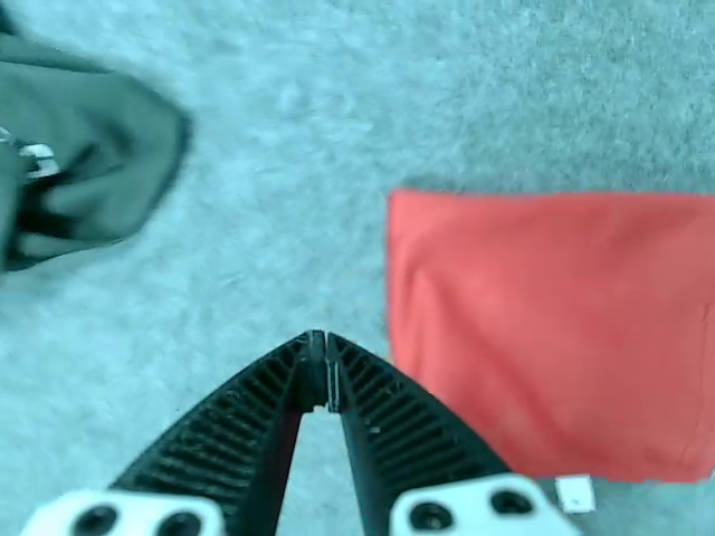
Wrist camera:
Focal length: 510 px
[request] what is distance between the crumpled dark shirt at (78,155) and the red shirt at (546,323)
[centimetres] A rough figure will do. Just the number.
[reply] 24
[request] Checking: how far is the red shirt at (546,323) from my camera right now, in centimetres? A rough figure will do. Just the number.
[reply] 25
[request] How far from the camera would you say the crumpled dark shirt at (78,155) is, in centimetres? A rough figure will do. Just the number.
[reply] 24
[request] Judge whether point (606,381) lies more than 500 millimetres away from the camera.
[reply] No.
